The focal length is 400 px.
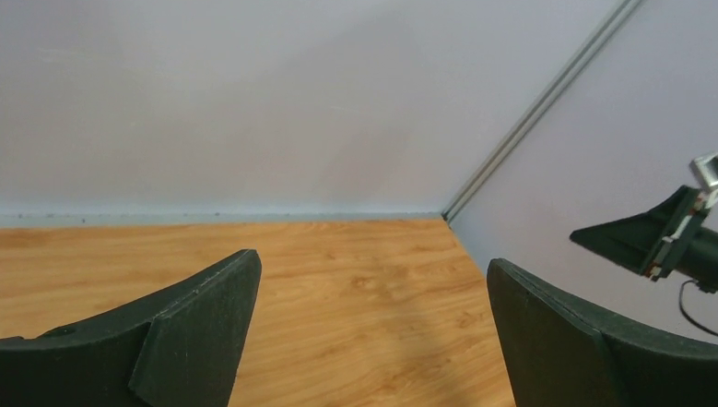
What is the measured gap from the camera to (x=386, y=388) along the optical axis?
0.593 metres

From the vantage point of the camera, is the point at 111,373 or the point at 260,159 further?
the point at 260,159

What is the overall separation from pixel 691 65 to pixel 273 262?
2.680 ft

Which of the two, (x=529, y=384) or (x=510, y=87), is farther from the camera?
(x=510, y=87)

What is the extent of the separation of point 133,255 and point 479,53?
0.646m

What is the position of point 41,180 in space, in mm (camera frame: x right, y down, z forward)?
(-404, -29, 517)

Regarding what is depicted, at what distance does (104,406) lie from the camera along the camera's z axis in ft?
0.218

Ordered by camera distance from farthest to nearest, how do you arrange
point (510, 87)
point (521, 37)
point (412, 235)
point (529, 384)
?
point (412, 235) > point (510, 87) > point (521, 37) > point (529, 384)

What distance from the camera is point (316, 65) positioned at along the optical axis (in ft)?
1.890

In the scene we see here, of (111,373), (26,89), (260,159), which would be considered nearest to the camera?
(111,373)

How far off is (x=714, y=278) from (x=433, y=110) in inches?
19.85

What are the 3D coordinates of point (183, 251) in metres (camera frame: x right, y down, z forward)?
(-0.262, 0.072, 0.602)

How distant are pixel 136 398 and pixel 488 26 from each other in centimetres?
73.0

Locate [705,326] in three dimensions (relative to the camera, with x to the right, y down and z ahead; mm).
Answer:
(611, 216, 668)

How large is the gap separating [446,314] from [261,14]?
0.607 m

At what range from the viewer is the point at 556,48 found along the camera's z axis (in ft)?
2.596

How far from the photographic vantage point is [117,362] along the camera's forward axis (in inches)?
2.72

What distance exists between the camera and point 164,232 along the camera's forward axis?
0.610 meters

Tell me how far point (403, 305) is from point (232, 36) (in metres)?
0.522

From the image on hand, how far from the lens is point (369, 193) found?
86.8 centimetres

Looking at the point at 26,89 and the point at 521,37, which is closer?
the point at 26,89

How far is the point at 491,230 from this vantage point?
1001 millimetres

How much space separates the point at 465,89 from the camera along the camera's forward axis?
759 mm
